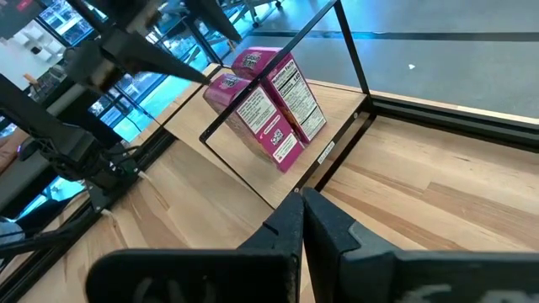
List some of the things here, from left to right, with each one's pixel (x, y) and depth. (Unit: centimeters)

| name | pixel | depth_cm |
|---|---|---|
| purple box | [257, 121] | 29.2 |
| purple box | [285, 84] | 29.9 |
| black metal frame shelf | [520, 135] | 27.3 |

